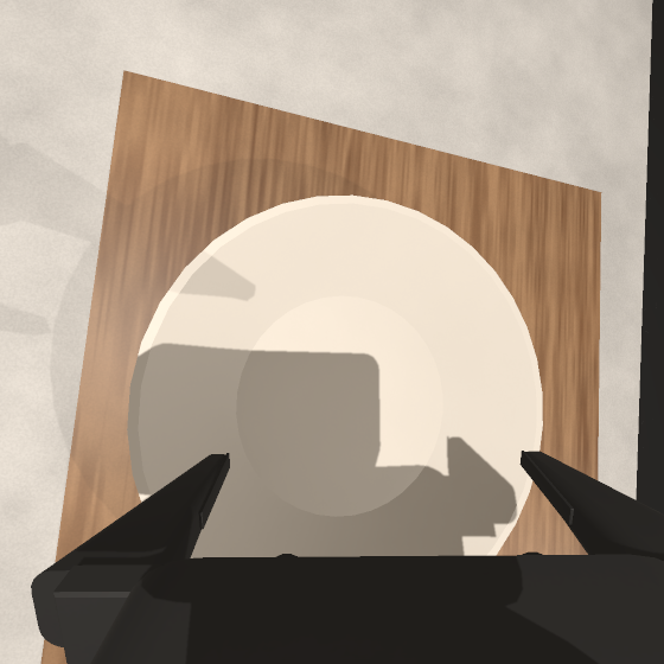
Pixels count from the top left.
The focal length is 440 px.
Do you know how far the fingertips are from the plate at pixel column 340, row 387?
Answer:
approx 5.9 cm
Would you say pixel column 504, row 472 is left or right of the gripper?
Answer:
Looks like right.
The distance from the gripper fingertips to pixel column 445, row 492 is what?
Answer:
My estimate: 7.6 cm.
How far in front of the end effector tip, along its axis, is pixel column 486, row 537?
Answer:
4.0 cm or so.
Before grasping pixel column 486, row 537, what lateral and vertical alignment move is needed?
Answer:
Roughly 4.7 cm right and 5.5 cm down.
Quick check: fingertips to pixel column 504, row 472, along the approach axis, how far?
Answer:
5.3 cm from the fingertips.
